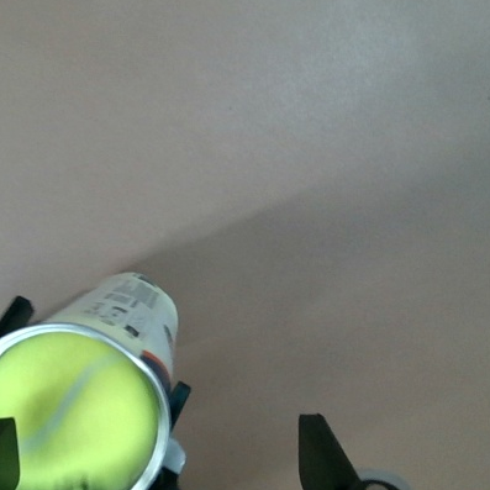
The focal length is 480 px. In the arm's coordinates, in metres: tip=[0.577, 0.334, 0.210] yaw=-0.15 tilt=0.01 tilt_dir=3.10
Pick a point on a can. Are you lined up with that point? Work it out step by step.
Can: pixel (109, 309)
Where the gripper would land: (160, 410)
Offset right in the picture ≈ -0.024 m
Offset up in the picture ≈ 0.030 m
Picture right, in the arm's axes = (cos(yaw), sin(yaw)) = (cos(-0.15), sin(-0.15)) = (0.989, -0.149)
Picture up, in the arm's axes = (-sin(yaw), cos(yaw)) = (0.149, 0.989)
Move = offset right × picture right + offset up × picture up = -0.024 × (0.989, -0.149) + 0.030 × (0.149, 0.989) = (-0.019, 0.033) m
Target = tip + move = (0.577, 0.334) + (-0.019, 0.033) = (0.558, 0.367) m
Distance to move = √((-0.019)² + 0.033²) = 0.038 m
Lined up (within 0.02 m)? 0.038 ≥ 0.02, so no
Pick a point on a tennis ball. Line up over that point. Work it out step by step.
Tennis ball: pixel (82, 402)
Where the gripper would land: (160, 410)
Offset right in the picture ≈ -0.029 m
Offset up in the picture ≈ 0.004 m
Picture right, in the arm's axes = (cos(yaw), sin(yaw)) = (cos(-0.15), sin(-0.15)) = (0.989, -0.149)
Picture up, in the arm's axes = (-sin(yaw), cos(yaw)) = (0.149, 0.989)
Move = offset right × picture right + offset up × picture up = -0.029 × (0.989, -0.149) + 0.004 × (0.149, 0.989) = (-0.028, 0.008) m
Target = tip + move = (0.577, 0.334) + (-0.028, 0.008) = (0.549, 0.342) m
Distance to move = √((-0.028)² + 0.008²) = 0.029 m
Lined up already (within 0.02 m)? 0.029 ≥ 0.02, so no
